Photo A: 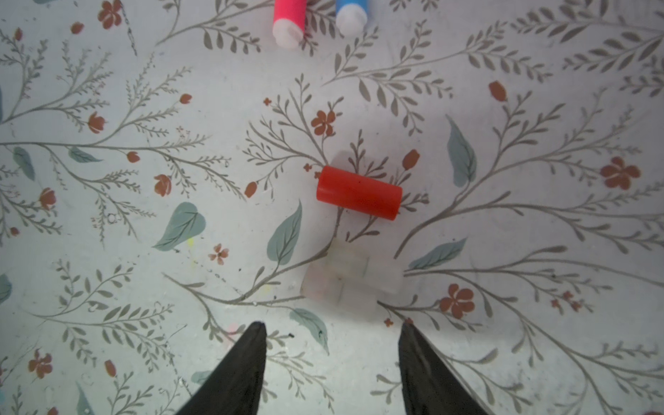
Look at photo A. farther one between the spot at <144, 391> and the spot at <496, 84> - the spot at <144, 391>
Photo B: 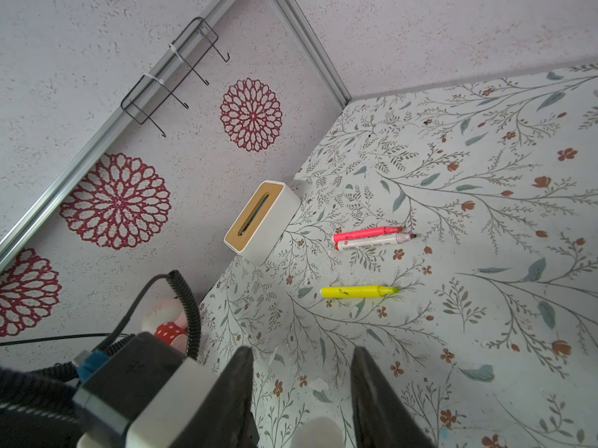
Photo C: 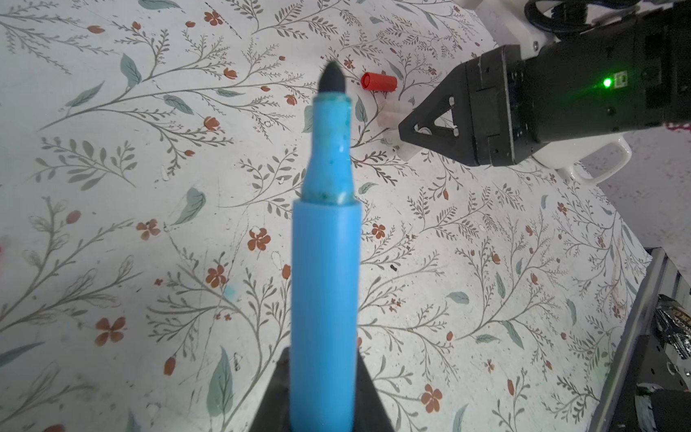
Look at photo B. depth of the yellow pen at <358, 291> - 34.9 cm
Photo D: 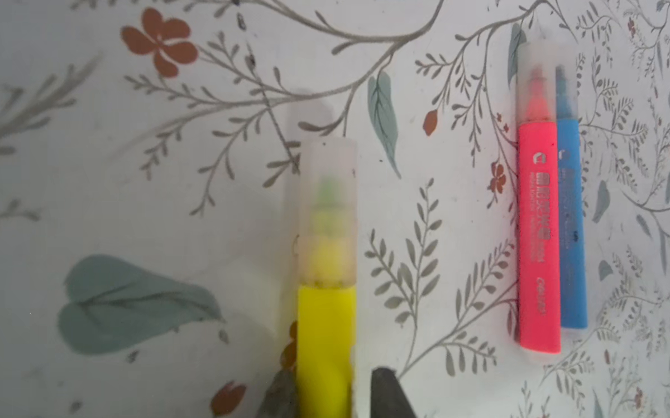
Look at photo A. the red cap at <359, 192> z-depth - 10.7 cm
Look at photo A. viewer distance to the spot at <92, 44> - 13.8 cm
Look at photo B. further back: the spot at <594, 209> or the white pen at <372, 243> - the white pen at <372, 243>
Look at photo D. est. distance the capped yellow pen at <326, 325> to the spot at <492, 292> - 9.6 cm
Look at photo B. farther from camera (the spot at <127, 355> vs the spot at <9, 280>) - the spot at <9, 280>
